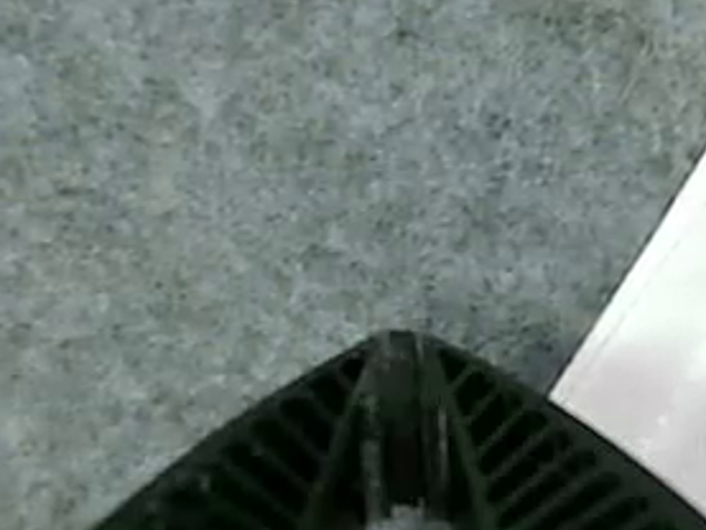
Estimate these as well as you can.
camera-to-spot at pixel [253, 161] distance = 14.5 cm.
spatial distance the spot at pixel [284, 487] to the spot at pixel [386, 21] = 6.4 cm.
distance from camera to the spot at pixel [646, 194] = 14.5 cm.
